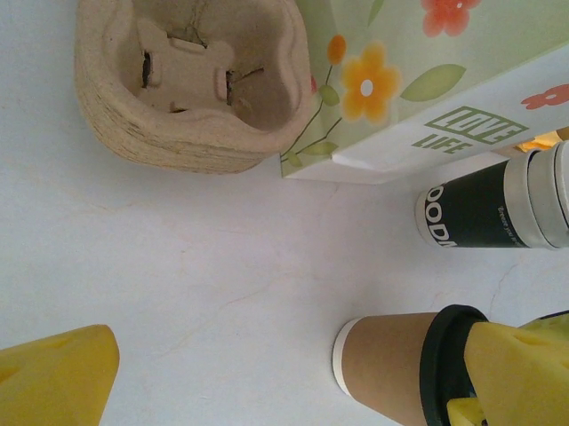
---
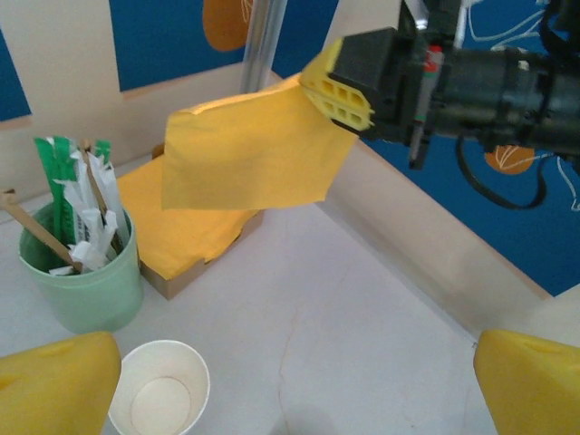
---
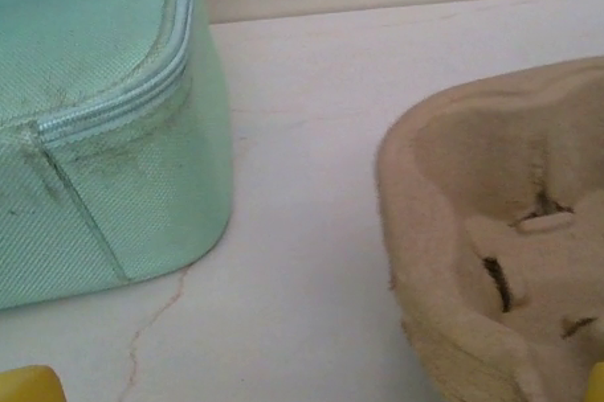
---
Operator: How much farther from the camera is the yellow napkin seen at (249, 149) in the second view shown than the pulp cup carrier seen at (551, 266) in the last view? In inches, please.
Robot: 5.7 inches
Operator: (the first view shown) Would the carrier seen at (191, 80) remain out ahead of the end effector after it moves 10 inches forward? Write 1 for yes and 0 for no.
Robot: 0
